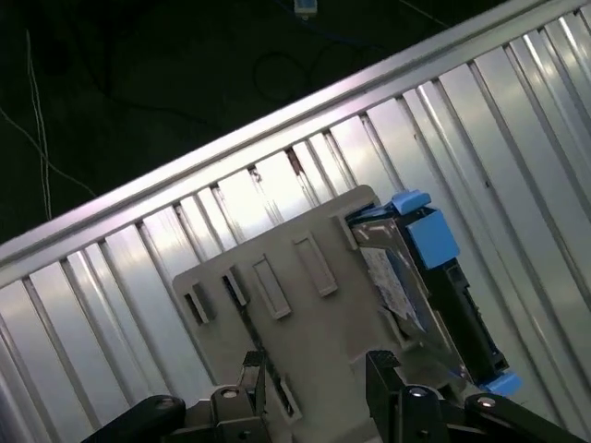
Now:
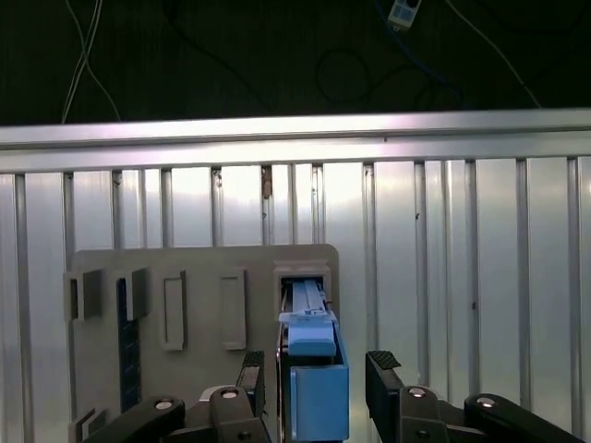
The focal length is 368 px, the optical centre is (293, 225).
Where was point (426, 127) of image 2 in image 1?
[390, 69]
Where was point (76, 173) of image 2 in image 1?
[145, 219]
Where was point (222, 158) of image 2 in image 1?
[252, 158]
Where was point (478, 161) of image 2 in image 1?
[441, 77]
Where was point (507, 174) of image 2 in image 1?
[466, 77]
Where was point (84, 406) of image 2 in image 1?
hidden
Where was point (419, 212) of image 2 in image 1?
[415, 133]
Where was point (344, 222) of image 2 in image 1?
[365, 164]
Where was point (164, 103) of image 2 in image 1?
[134, 168]
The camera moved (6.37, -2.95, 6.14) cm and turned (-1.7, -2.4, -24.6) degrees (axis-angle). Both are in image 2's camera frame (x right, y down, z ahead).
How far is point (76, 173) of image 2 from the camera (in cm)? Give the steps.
Match in image 1: (145, 219)
Lens distortion: small
With the camera's turn undone = (145, 219) rotated by (1.7, 2.4, 24.6) degrees = (180, 151)
Parallax in x = 180 - 76 = 104 px
Pixels from centre = 180 - 293 = -113 px
Depth = (focal length · move right - pixels from centre · move ahead) / parallax = (368 · 6.37 - (-113) · 6.14) / 104 = (2344.16 - (-693.82)) / 104 = 3037.98 / 104 = 29.2 cm
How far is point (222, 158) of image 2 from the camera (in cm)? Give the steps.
Match in image 1: (252, 158)
Lens distortion: small
With the camera's turn undone = (252, 158) rotated by (1.7, 2.4, 24.6) degrees = (301, 139)
Parallax in x = 301 - 222 = 79 px
Pixels from centre = 301 - 293 = 8 px
Depth = (focal length · move right - pixels from centre · move ahead) / parallax = (368 · 6.37 - 8 · 6.14) / 79 = (2344.16 - 49.12) / 79 = 2295.04 / 79 = 29.1 cm
